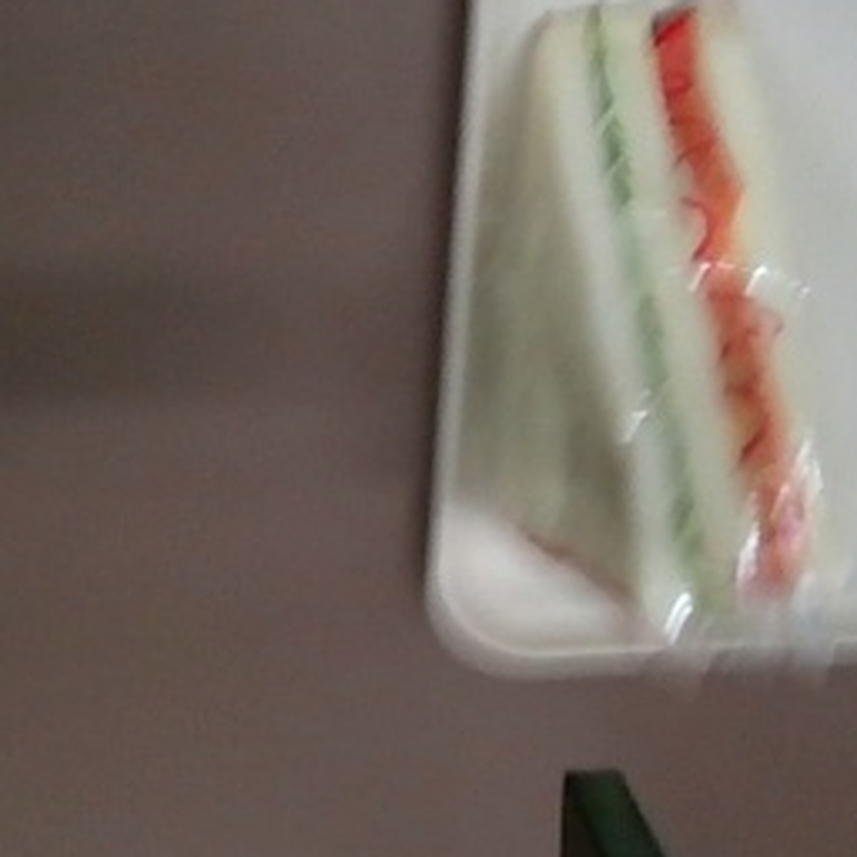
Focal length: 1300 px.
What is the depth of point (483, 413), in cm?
34.9
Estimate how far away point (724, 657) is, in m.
0.40
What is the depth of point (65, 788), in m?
0.40
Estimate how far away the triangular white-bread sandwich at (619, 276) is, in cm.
30.1
